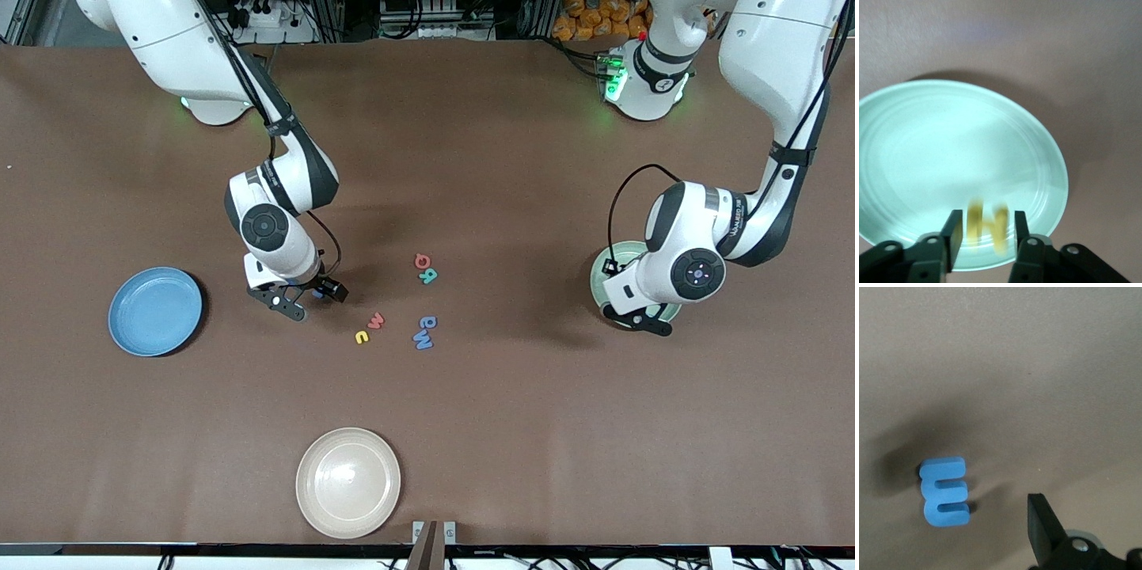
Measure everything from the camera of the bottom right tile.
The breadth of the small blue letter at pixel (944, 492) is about 24 millimetres.
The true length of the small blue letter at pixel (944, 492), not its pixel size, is 37 millimetres.
